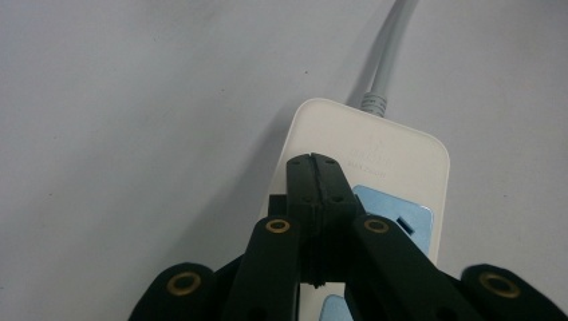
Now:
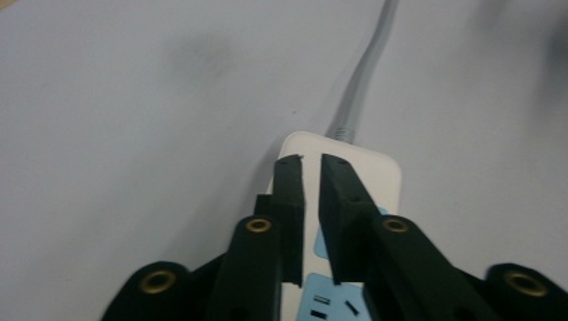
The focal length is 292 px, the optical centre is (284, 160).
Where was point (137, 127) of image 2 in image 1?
[103, 86]
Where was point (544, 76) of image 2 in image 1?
out of view
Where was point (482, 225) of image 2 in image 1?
[539, 223]
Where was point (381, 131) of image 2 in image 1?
[417, 100]
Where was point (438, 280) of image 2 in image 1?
on the gripper
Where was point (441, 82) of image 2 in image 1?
[494, 38]
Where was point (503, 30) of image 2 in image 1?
out of view
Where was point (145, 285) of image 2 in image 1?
on the gripper
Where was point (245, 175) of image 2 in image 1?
[244, 153]
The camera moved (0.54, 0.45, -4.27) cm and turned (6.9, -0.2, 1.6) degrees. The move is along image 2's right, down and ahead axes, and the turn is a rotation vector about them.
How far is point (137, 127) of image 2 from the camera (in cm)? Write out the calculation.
Match in image 1: (103, 86)
Lens distortion: small
With the camera's turn undone = (103, 86) rotated by (-6.9, 0.2, -1.6) degrees = (107, 127)
Shift in x = 107 - 137 = -30 px
Pixels from centre = 107 - 284 = -177 px
Depth = (focal length * move right - pixels from centre * move ahead) / shift = (292 * 0.54 - (-177) * (-4.27)) / (-30) = (157.68 - 755.79) / (-30) = -598.11 / (-30) = 19.9 cm
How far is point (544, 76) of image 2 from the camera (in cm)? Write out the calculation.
Match in image 1: out of view, so can't triangulate
Estimated depth ~ 24.2 cm
